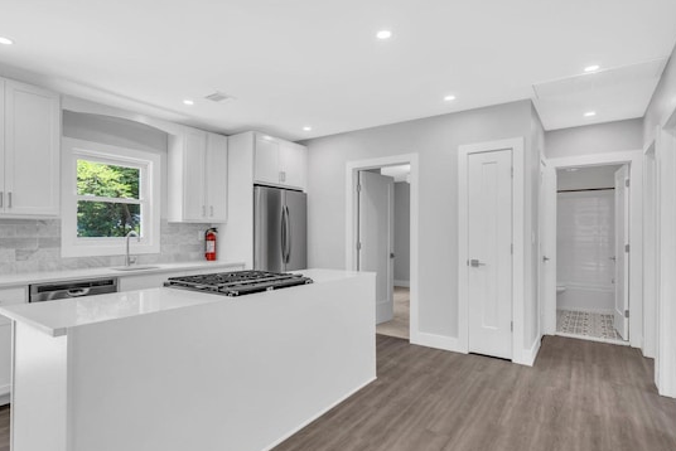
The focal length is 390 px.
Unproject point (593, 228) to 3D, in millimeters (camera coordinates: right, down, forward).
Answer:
(3831, 53, 6096)

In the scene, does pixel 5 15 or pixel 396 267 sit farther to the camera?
pixel 396 267

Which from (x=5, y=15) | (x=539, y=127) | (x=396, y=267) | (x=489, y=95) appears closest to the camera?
(x=5, y=15)

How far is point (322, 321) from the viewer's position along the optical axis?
2.62 m

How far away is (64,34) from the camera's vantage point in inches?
95.5

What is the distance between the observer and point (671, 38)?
262cm

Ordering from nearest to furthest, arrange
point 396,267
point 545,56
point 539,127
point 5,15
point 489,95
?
point 5,15
point 545,56
point 489,95
point 539,127
point 396,267

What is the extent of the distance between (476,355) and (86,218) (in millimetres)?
4095

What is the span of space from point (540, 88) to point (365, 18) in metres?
1.93

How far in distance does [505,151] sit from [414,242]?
4.17ft

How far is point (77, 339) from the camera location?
1.35 m

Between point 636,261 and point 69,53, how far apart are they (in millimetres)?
5609

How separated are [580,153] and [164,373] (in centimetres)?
491

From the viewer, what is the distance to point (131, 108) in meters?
3.82

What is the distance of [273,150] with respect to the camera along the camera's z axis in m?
4.76

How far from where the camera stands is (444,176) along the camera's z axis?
4.20m

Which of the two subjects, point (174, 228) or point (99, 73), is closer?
point (99, 73)

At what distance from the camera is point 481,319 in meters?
3.95

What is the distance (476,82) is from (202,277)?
266 centimetres

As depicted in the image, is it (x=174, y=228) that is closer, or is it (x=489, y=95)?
(x=489, y=95)

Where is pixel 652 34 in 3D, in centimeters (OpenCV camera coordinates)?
(196, -119, 258)

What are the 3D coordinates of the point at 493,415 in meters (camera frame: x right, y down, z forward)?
(1.06, 1.30, 2.70)

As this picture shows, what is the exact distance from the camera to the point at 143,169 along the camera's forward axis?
4257 mm
